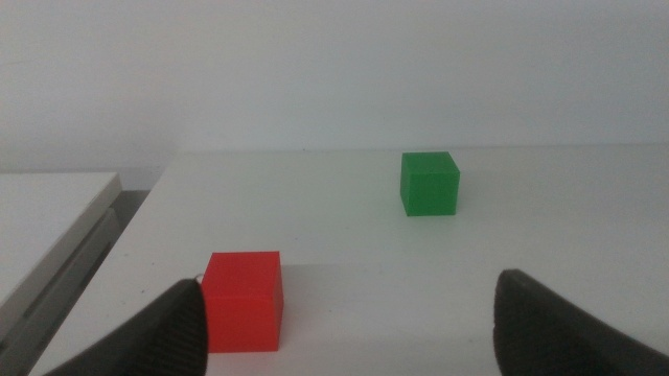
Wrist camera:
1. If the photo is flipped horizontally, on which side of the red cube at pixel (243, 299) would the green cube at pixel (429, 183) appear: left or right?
left
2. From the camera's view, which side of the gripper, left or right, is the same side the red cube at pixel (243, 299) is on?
left
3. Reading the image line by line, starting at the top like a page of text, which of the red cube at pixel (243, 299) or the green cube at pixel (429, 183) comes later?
the red cube
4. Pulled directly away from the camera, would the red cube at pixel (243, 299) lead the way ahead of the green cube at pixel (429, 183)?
no
